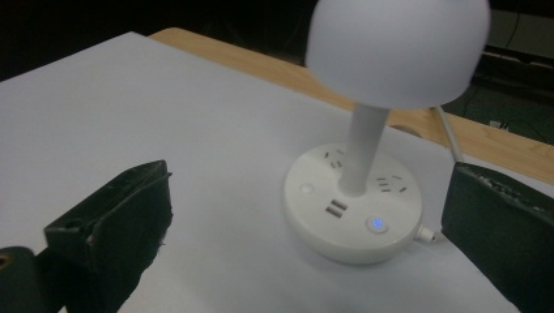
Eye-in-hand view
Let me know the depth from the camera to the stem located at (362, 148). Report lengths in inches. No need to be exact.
approximately 8 in

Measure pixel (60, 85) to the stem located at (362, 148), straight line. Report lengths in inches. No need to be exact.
approximately 18 in

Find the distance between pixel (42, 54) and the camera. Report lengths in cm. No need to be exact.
approximately 68 cm

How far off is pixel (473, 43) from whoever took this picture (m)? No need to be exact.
approximately 0.13 m

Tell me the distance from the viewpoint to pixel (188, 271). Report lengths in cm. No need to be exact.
approximately 22 cm

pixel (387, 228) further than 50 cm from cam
no

